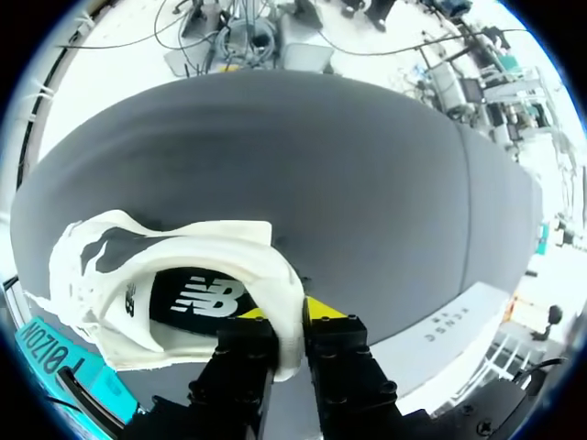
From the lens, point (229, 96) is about 15.6 centimeters away.
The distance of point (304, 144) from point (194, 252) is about 13.9 centimeters.
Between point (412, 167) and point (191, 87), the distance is 27.7 centimeters.
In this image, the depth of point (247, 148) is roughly 16.7 centimeters.
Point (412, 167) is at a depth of 20.7 centimeters.
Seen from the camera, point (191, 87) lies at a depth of 14.5 centimeters.
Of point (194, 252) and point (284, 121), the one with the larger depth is point (284, 121).
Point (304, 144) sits 17.7 centimeters from the camera.
